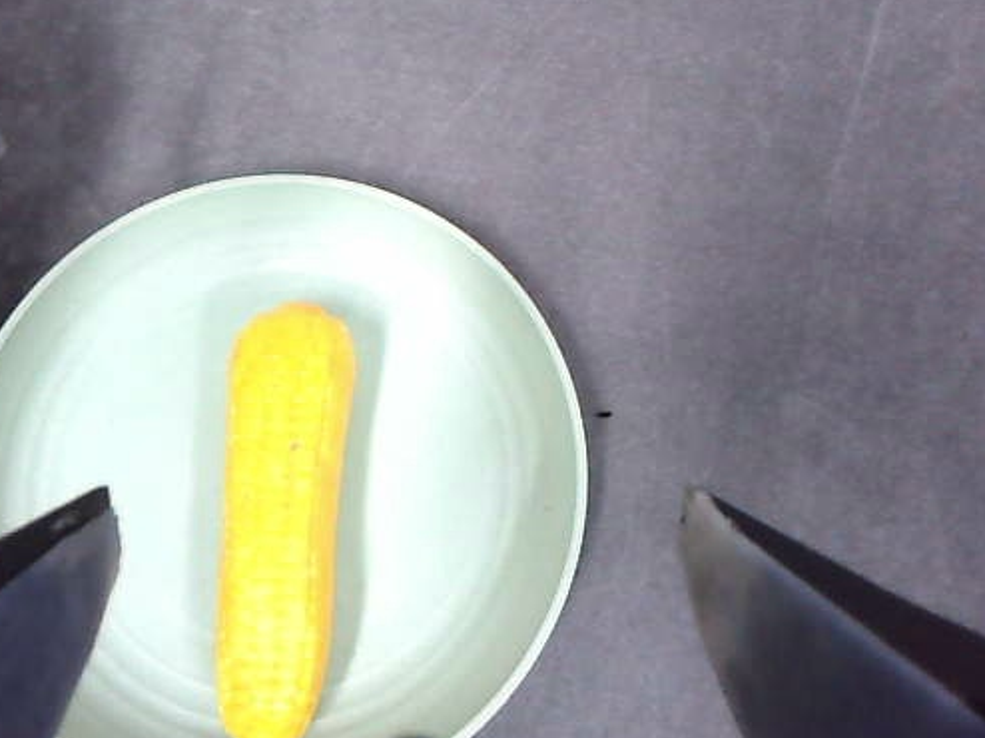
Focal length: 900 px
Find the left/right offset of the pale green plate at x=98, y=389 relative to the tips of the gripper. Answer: 10 cm left
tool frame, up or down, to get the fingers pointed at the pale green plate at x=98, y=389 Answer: down
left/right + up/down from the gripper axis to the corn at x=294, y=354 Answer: 3 cm left; 3 cm down
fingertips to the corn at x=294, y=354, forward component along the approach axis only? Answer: 14 cm
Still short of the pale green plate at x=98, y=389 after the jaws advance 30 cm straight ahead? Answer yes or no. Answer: no
